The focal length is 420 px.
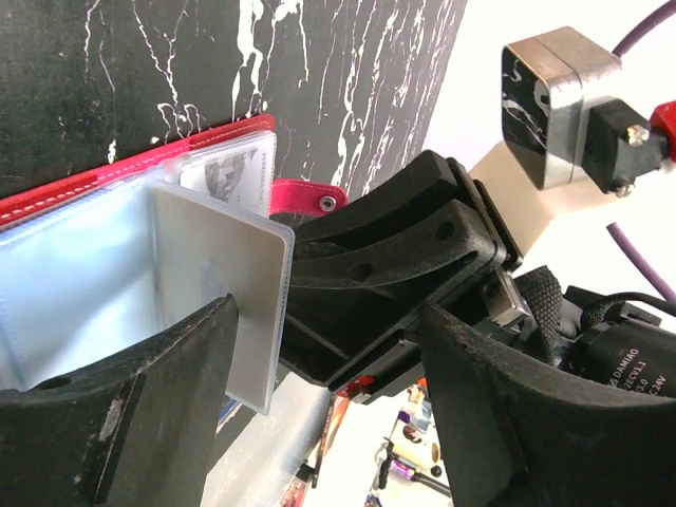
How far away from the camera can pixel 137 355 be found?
0.09 meters

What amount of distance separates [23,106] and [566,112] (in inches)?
5.89

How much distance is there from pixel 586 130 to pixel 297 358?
137 millimetres

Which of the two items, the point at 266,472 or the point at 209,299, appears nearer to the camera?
the point at 209,299

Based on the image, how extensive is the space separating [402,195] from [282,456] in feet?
1.69

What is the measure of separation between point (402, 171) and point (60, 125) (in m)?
0.12

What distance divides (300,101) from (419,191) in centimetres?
10.9

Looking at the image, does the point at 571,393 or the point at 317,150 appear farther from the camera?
the point at 317,150

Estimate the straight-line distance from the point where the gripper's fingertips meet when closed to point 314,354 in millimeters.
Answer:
42

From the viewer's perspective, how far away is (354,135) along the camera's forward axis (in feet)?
1.13

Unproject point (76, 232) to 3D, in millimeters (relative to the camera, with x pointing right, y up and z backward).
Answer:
(-76, 7, -123)

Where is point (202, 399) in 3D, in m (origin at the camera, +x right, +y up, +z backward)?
(-0.035, -0.039, -0.112)

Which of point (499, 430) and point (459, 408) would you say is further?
point (459, 408)

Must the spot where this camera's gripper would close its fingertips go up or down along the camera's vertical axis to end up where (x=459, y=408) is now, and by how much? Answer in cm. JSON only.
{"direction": "down", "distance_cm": 1.8}

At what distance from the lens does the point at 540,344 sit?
0.17 meters

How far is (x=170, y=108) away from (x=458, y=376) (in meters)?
0.13

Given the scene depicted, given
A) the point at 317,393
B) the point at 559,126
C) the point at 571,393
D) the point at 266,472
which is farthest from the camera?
the point at 317,393

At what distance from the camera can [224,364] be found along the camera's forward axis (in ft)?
0.44

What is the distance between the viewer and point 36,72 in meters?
0.10

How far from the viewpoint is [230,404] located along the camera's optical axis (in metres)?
0.31

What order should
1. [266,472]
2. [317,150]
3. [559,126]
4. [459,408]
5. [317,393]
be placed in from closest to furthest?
[459,408] → [559,126] → [317,150] → [266,472] → [317,393]

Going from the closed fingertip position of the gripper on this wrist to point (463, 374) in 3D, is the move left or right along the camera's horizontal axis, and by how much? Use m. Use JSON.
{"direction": "right", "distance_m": 0.033}

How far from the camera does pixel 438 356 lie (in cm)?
12.0

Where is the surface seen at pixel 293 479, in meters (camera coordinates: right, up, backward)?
(-0.066, -0.393, -0.728)

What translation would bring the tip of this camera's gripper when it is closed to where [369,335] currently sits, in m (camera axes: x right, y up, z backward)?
(0.017, -0.013, -0.017)

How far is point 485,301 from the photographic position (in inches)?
5.59

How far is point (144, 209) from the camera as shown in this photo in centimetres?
14.2
